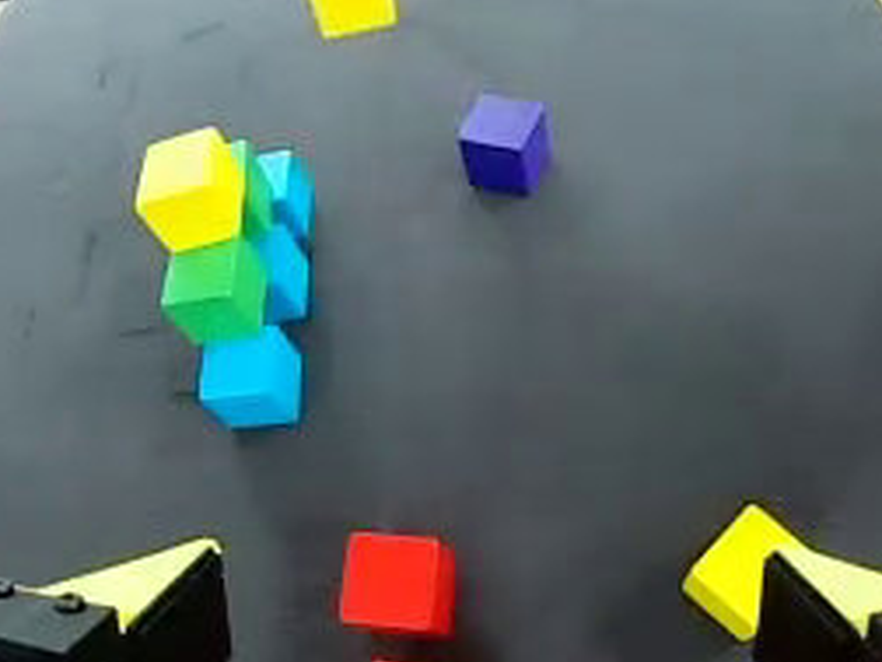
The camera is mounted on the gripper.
Q: Give me the width of the purple cube at column 505, row 131, please.
A: 3.8 cm
Q: Hey, which is nearer the camera, the purple cube at column 505, row 131 or the yellow cube at column 194, row 180?
A: The yellow cube
